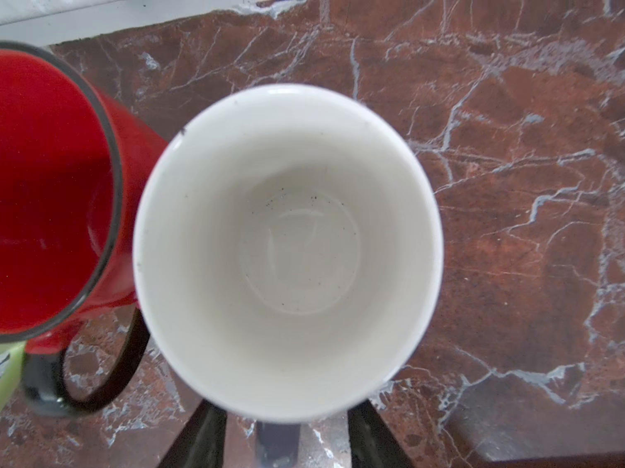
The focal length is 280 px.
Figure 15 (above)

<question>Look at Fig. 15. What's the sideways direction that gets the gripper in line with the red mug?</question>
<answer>Left</answer>
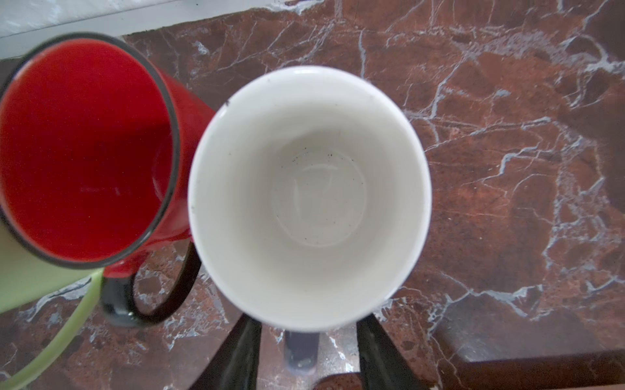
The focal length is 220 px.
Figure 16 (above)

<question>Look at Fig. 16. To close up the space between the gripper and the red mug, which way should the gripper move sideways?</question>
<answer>Left</answer>
